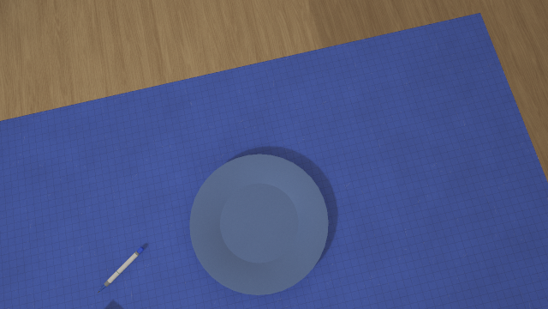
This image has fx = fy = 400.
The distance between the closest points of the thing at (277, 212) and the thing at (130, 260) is 3.4 in.
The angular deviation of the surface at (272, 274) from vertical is 78°.
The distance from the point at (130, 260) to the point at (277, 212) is 10.5 in.
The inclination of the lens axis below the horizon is 76°.
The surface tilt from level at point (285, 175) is 11°.
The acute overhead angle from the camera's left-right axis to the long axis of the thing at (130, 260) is 46°.
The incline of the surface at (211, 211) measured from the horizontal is 16°.
